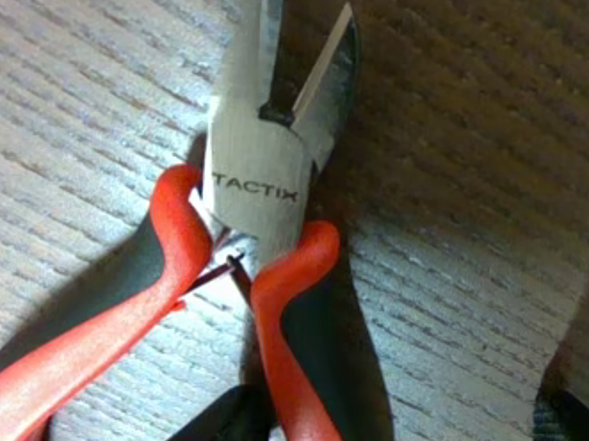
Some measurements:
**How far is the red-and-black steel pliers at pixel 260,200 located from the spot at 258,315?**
I get 1.7 cm.

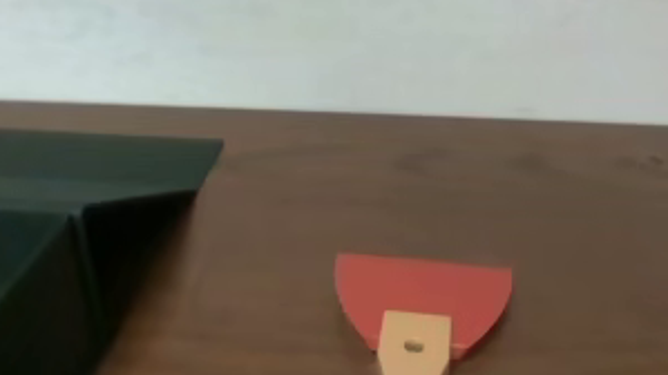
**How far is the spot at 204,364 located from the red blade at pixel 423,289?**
I get 11.8 cm.

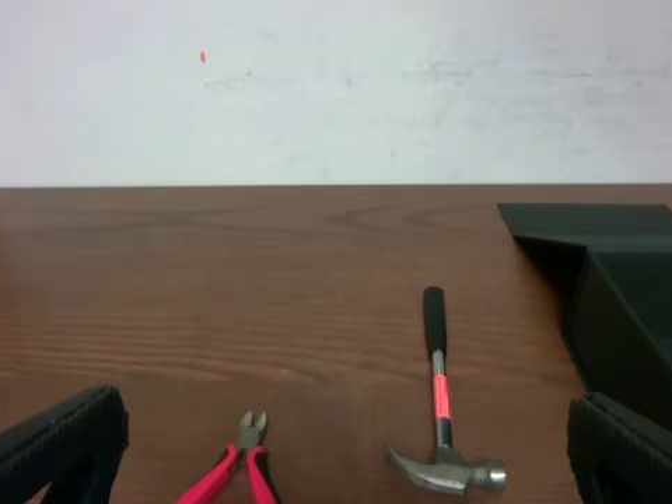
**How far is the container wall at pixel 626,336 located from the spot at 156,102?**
I get 55.6 cm.

